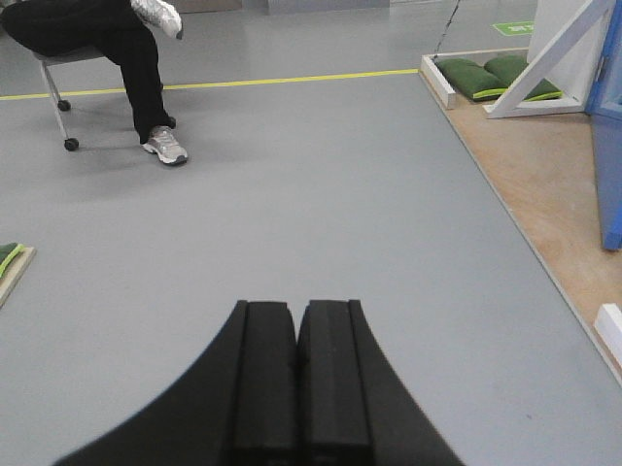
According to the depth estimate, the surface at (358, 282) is 1.39 m from the camera.
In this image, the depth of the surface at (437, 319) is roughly 1.26 m.
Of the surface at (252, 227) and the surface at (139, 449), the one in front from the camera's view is the surface at (139, 449).
